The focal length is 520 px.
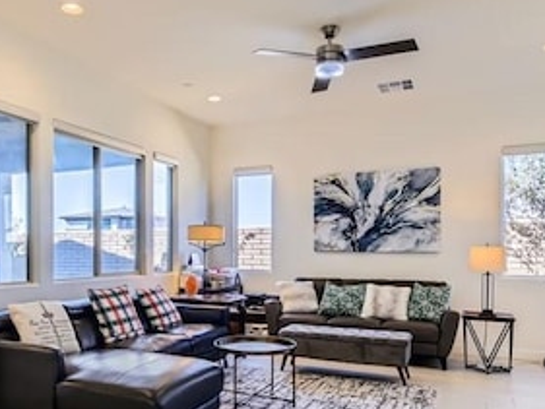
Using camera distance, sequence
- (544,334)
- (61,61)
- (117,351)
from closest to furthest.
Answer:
1. (117,351)
2. (61,61)
3. (544,334)

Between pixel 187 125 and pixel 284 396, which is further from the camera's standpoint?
pixel 187 125

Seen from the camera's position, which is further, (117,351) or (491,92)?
(491,92)

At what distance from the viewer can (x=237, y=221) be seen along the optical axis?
7.57m

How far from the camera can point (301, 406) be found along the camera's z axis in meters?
4.07

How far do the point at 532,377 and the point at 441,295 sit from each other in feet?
3.87

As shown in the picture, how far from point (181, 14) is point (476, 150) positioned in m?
4.04

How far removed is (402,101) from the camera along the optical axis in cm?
672

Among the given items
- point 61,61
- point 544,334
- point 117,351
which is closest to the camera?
point 117,351

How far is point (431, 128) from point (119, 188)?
152 inches

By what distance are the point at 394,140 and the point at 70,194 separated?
4051 millimetres

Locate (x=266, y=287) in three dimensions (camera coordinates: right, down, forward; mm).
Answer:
(-119, 1202, 7319)

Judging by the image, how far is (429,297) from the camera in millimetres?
6034

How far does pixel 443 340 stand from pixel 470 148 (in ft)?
7.77

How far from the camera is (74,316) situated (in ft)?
13.3

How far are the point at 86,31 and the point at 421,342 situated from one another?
14.6 ft

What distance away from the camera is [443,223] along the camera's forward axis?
661 cm

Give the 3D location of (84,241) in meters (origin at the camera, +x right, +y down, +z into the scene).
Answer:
(-1.99, 0.39, 5.21)

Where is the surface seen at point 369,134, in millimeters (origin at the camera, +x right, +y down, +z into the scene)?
(1191, -864, 7025)

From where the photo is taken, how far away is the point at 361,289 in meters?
6.34

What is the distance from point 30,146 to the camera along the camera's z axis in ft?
14.6

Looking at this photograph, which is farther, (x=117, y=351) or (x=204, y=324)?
(x=204, y=324)

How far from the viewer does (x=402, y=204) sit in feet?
22.2
